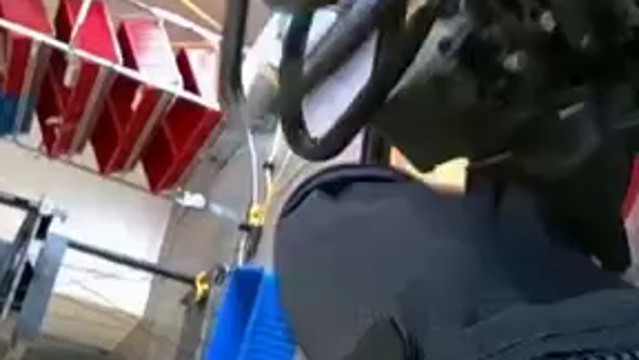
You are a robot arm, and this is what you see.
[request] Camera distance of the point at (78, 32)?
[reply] 3.73 m.
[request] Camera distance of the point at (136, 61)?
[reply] 3.85 m.
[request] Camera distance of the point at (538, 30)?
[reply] 0.24 m.
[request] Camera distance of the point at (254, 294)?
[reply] 2.84 m.
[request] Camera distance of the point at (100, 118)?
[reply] 4.18 m.
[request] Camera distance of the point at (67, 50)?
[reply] 3.70 m.
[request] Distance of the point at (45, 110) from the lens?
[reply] 4.16 m.
